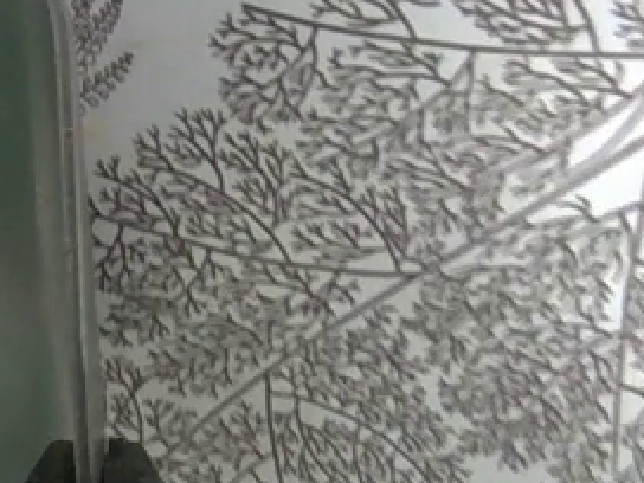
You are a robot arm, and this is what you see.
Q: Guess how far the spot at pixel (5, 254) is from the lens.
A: roughly 14 cm
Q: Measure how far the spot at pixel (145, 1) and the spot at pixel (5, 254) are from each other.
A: roughly 4 cm
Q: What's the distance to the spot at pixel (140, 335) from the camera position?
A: roughly 15 cm
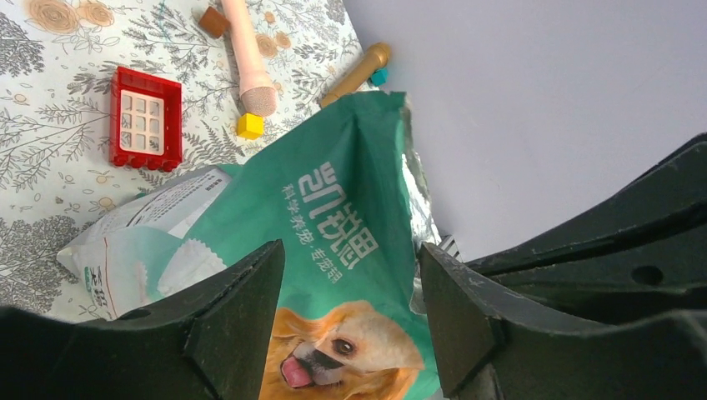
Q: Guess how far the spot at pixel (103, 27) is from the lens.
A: roughly 40 cm
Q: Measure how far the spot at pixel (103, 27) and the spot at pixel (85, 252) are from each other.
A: roughly 26 cm
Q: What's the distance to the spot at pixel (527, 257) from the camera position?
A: roughly 14 cm
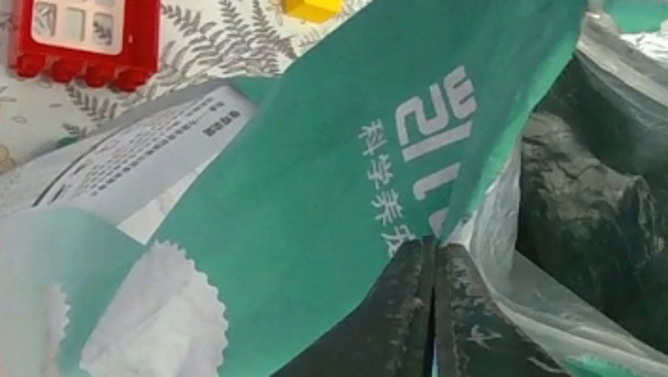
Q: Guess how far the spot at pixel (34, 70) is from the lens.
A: roughly 41 cm
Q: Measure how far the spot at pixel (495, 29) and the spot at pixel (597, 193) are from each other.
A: roughly 6 cm
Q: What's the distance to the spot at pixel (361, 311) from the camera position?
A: roughly 11 cm
